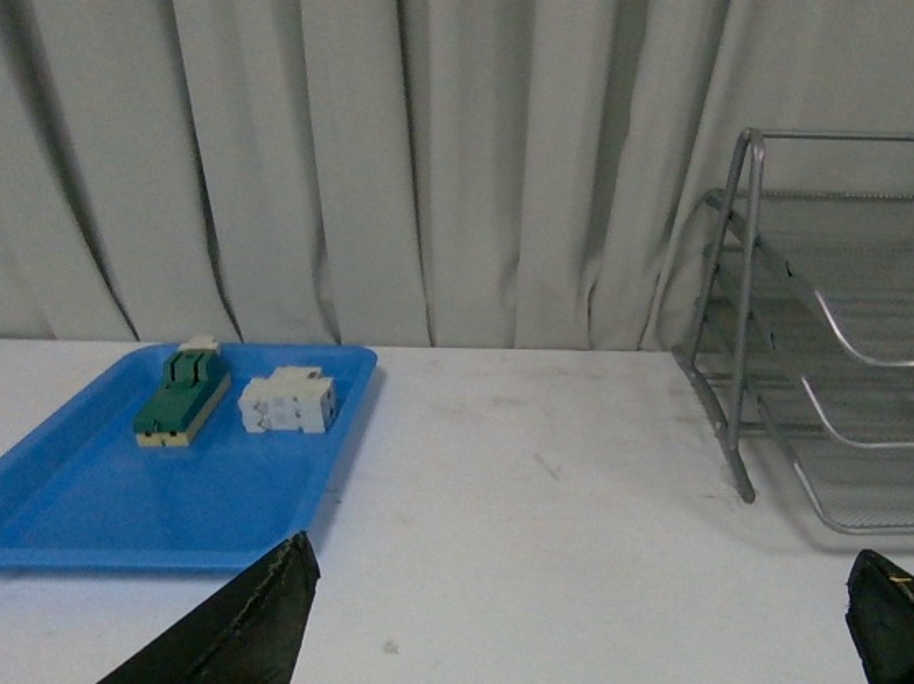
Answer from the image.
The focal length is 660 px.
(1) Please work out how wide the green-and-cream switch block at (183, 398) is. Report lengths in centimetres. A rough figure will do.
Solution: roughly 5 cm
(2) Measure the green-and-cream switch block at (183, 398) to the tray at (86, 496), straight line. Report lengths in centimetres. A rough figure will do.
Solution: roughly 12 cm
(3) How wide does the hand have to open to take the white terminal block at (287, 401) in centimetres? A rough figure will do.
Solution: roughly 8 cm
